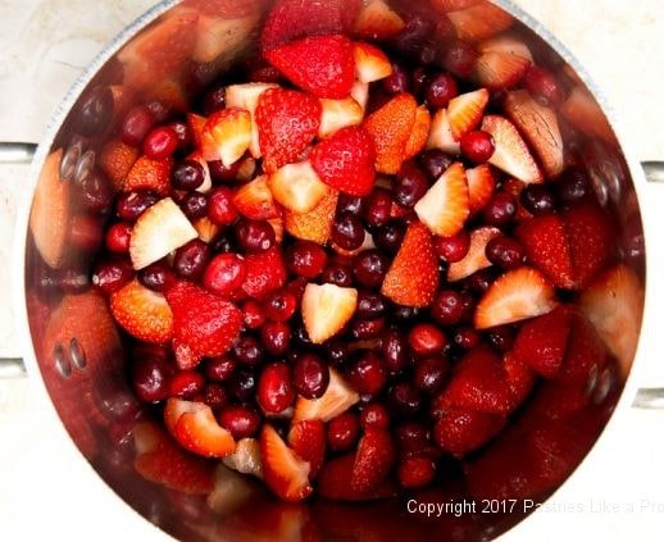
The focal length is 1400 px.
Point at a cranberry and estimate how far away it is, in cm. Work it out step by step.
Pixel: (276, 388)
Edges: (272, 413), (278, 363)
Span in pixels = sqrt((278 - 272)**2 + (413 - 363)**2) = 50 px
True span ~ 1.8 cm
Distance = focal length * true span / span in pixels = 1400 * 1.8 / 50 = 50.4 cm
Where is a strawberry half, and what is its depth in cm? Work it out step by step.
Pixel: (317, 64)
Edges: (265, 53), (354, 73)
Span in pixels = sqrt((354 - 265)**2 + (73 - 53)**2) = 91 px
True span ~ 3.1 cm
Distance = focal length * true span / span in pixels = 1400 * 3.1 / 91 = 47.7 cm
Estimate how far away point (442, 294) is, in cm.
49.9
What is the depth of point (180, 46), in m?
0.466
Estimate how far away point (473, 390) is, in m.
0.491
